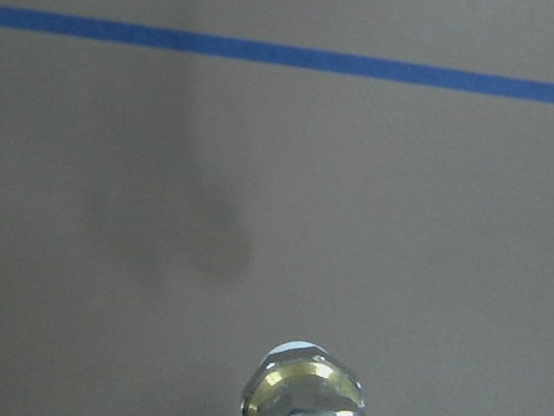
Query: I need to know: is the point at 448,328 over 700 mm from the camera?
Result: no
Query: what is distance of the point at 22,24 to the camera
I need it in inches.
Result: I'd estimate 11.3 in.
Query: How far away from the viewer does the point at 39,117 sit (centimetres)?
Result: About 29.3 cm.
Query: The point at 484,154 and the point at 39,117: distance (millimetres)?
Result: Around 228 mm.
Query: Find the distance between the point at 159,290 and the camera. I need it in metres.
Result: Around 0.305 m.
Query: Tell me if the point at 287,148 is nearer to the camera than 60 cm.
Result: yes
